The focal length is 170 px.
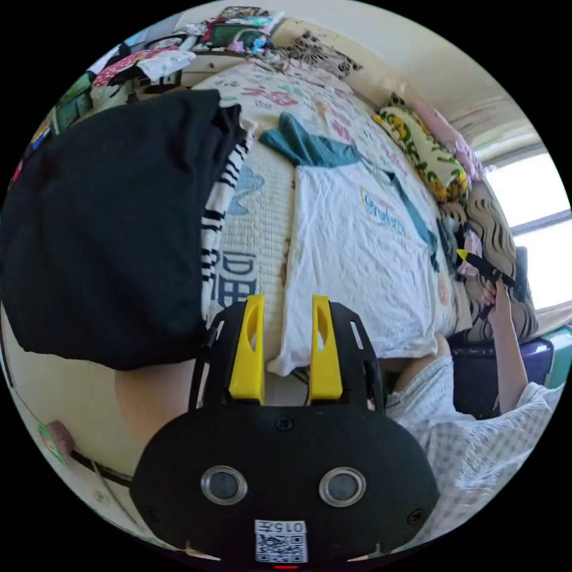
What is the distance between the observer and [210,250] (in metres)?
0.23

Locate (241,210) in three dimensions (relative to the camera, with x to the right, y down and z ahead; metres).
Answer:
(-0.089, -0.147, 0.275)

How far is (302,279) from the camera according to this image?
0.991ft

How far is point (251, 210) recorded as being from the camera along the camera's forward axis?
0.28 metres

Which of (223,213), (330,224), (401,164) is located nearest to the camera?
(223,213)

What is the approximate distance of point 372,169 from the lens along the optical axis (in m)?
0.50

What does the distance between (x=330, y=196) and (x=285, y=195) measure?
0.12 m

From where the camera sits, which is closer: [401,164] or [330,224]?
[330,224]

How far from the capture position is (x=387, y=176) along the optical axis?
21.35 inches

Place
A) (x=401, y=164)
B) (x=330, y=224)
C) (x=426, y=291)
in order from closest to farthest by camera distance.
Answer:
(x=330, y=224)
(x=426, y=291)
(x=401, y=164)

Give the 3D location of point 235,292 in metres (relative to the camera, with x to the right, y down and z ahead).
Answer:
(-0.086, 0.002, 0.254)

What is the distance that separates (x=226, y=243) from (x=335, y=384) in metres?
0.26

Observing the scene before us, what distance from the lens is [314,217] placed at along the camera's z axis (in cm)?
33.6

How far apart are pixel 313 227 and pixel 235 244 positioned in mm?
164

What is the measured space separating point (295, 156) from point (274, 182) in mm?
111

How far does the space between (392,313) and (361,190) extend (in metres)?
0.38

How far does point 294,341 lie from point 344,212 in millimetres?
326

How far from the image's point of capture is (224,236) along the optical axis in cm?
25.8

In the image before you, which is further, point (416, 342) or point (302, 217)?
point (416, 342)

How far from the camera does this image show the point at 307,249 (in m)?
0.31

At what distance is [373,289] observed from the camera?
37.5cm

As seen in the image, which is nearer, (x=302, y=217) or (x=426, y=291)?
(x=302, y=217)

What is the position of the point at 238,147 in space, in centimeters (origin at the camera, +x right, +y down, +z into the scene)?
(-10.2, -28.1, 24.5)
